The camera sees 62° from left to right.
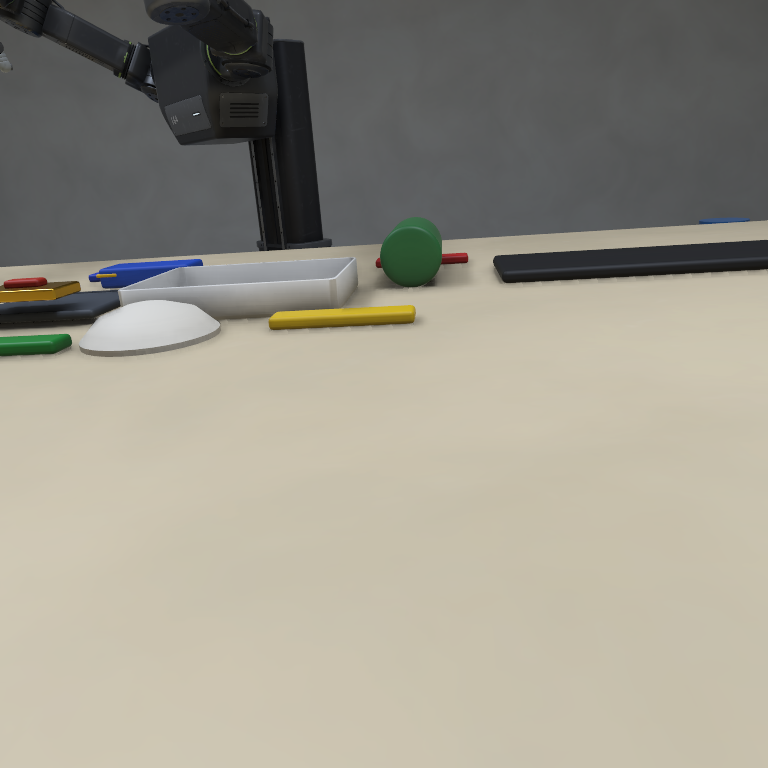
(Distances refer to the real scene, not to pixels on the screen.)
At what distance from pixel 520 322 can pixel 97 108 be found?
4.005 metres

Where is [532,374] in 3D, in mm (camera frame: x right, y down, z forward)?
(93, -6, 396)

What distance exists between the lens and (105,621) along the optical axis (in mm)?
195

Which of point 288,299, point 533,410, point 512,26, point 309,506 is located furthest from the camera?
point 512,26

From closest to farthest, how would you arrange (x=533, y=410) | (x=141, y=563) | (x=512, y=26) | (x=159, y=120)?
(x=141, y=563)
(x=533, y=410)
(x=512, y=26)
(x=159, y=120)

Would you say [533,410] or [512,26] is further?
[512,26]

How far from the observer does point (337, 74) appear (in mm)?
3570

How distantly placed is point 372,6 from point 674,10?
1595 mm

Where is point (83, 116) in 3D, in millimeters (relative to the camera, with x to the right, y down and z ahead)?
(-1782, -1586, 3762)

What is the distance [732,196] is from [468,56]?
1.683m

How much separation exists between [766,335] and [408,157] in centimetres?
348.1

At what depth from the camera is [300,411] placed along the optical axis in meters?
0.361

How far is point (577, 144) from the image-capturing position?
11.738 feet

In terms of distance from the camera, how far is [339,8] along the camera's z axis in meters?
3.465

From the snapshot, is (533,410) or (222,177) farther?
(222,177)

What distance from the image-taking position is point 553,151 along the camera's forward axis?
141.74 inches

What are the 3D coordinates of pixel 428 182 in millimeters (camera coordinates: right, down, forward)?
(260, -1179, 3712)

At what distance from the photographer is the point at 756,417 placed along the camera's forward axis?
309 mm

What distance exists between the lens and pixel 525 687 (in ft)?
0.523

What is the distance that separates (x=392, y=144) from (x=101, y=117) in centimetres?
173.4

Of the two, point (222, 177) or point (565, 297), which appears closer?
point (565, 297)

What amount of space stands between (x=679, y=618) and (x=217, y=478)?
0.192 m

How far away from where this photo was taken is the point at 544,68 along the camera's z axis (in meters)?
3.471
